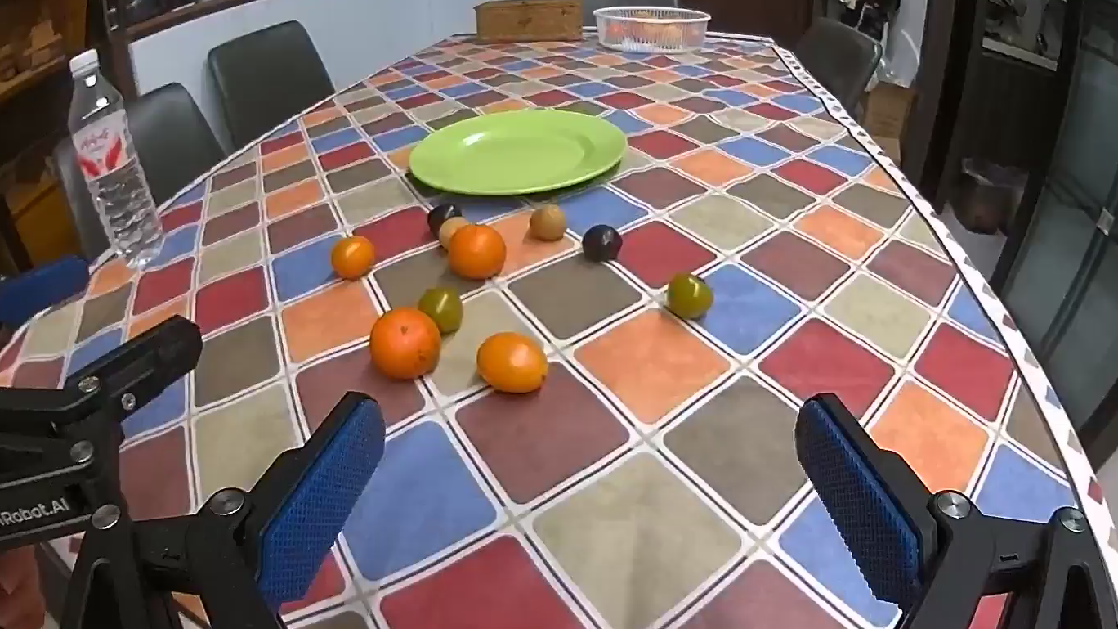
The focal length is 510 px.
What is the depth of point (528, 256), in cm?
36.4
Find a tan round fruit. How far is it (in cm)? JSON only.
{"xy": [548, 222], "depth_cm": 37.0}
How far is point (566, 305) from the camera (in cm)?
31.7
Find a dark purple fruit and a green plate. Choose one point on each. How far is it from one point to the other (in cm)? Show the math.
Dark purple fruit: pixel (603, 244), depth: about 34.9 cm
Green plate: pixel (516, 152), depth: about 51.6 cm
Difference across the image: about 12.9 cm
Depth difference = 51.6 - 34.9 = 16.7 cm
Total distance = sqrt(difference across the image^2 + depth difference^2) = sqrt(12.9^2 + 16.7^2) = 21.1 cm
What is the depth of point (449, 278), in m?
0.344
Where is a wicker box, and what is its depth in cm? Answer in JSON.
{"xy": [503, 20], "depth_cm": 110.5}
